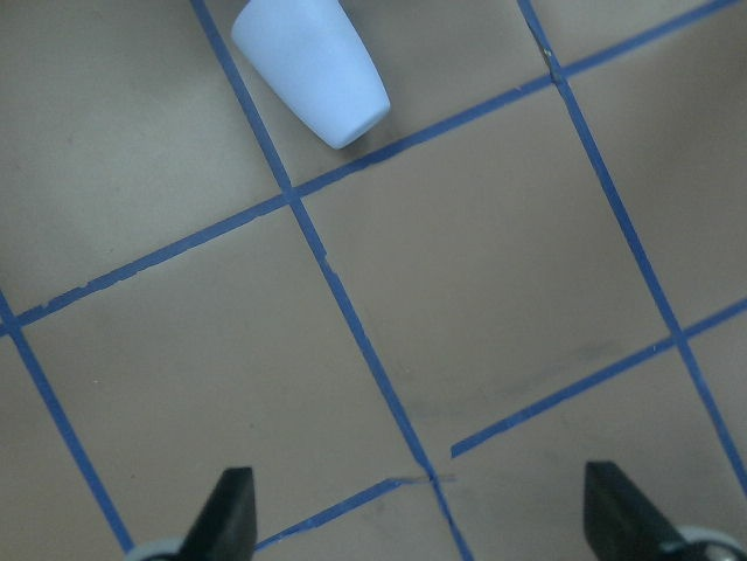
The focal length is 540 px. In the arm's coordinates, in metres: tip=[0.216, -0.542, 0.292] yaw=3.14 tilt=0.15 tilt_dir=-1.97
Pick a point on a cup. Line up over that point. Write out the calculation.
Cup: pixel (301, 43)
Where the gripper would land: (374, 365)
Error right in the image ≈ -0.048 m
Error up in the image ≈ 0.237 m
Image right, in the arm's axes = (cos(yaw), sin(yaw)) = (cos(3.14), sin(3.14)) = (-1.000, 0.002)
Image up, in the arm's axes = (-sin(yaw), cos(yaw)) = (-0.002, -1.000)
Move = error right * image right + error up * image up = -0.048 * (-1.000, 0.002) + 0.237 * (-0.002, -1.000) = (0.048, -0.237) m
New position = tip + move = (0.216, -0.542) + (0.048, -0.237) = (0.264, -0.779) m
Distance to move = sqrt(0.048^2 + (-0.237)^2) = 0.242 m
Lined up to begin with (within 0.02 m)? 0.242 >= 0.02, so no
